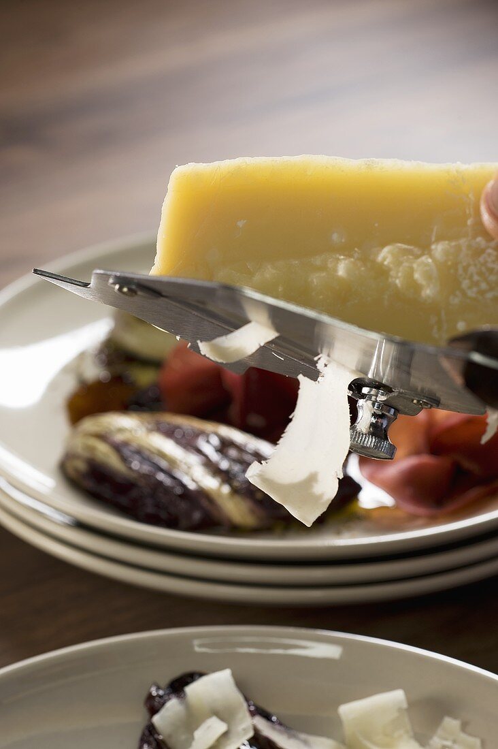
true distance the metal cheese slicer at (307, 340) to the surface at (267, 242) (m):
0.061
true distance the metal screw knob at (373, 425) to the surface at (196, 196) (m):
0.081
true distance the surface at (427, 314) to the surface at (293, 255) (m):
0.041
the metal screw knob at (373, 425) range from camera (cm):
37.9
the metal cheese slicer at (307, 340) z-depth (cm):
33.1
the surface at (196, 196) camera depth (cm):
37.6
